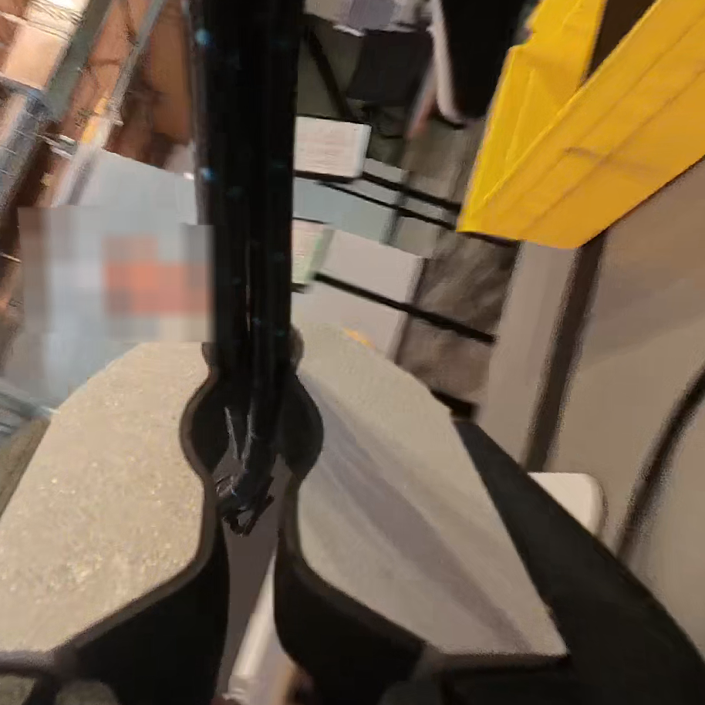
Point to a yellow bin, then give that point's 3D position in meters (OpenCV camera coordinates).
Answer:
(677, 73), at (0.177, -0.157, 0.392)

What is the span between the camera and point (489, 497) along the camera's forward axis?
84 mm

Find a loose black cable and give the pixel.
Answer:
(702, 384)

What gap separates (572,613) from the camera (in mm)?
71

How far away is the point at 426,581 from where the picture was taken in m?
0.072

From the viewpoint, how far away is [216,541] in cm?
7.5

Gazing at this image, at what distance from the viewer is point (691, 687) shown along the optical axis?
0.215 feet

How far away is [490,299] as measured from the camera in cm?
340.1

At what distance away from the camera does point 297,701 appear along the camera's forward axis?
0.519m

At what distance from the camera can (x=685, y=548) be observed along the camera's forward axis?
0.346 metres
